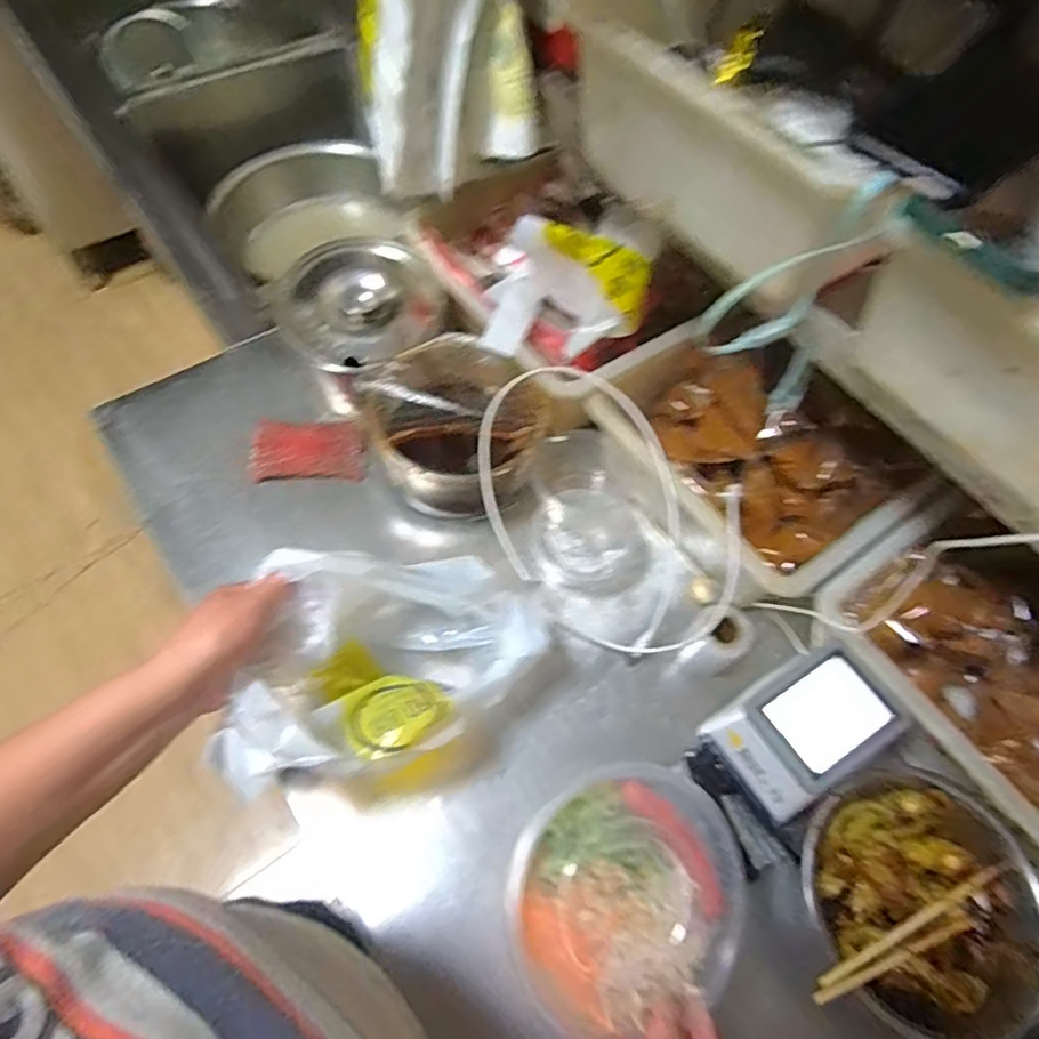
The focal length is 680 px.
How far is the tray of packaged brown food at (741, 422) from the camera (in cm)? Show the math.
Endpoints: (651, 340), (865, 552)
Physical span ~ 29.7 cm
Span in pixels = sqrt((865 - 651)**2 + (552 - 340)**2) = 301 px
Depth = focal length * physical span / span in pixels = 680 * 29.7 / 301 = 67.1 cm
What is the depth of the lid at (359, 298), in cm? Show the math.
Endpoints: (272, 307), (447, 307)
Physical span ~ 19.3 cm
Span in pixels = 447 - 272 = 175 px
Depth = focal length * physical span / span in pixels = 680 * 19.3 / 175 = 75.0 cm
